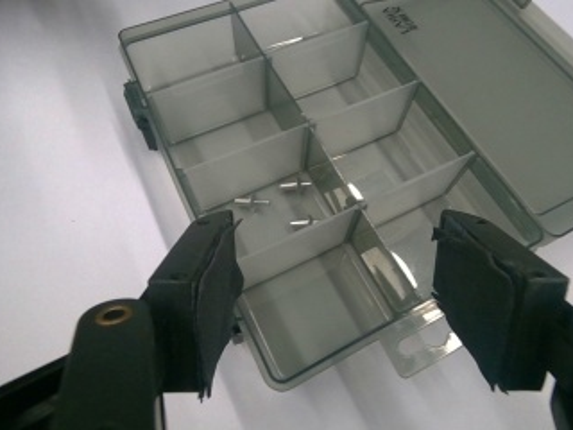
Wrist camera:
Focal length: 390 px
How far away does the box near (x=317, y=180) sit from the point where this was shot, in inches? 8 in
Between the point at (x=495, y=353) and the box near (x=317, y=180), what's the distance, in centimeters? 14 cm
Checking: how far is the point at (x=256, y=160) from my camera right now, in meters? 0.19 m
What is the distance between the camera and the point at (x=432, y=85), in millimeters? 249 mm
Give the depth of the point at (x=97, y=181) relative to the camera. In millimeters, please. 220 mm
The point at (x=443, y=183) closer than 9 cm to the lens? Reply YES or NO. NO
